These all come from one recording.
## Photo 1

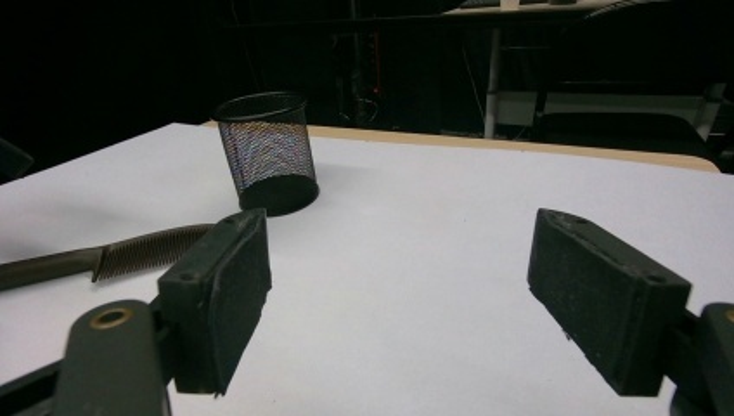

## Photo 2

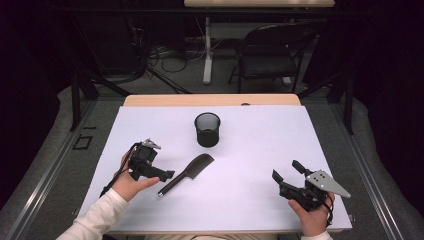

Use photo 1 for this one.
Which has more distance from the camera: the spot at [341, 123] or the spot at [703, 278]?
the spot at [341, 123]

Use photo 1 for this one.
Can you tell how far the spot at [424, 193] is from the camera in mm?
372 mm

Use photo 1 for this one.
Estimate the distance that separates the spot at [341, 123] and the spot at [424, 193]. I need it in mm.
1497 mm

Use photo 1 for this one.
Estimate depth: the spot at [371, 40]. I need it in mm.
1984 mm

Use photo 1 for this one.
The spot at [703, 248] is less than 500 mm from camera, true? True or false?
true

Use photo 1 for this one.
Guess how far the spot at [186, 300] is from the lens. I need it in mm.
64 mm

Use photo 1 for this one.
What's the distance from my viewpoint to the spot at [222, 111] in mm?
350 mm

